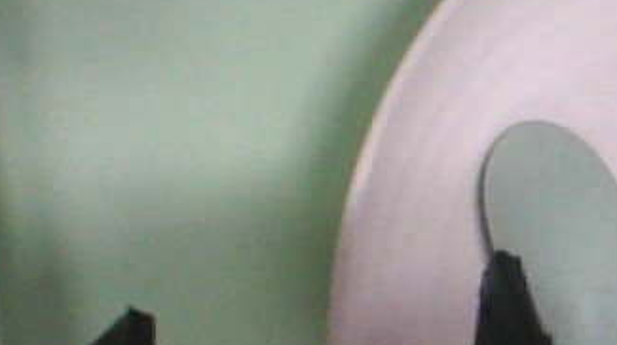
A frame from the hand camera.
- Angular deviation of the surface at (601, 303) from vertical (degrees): 80
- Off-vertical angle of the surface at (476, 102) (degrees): 61
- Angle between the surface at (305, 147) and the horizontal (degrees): 0
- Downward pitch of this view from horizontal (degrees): 69
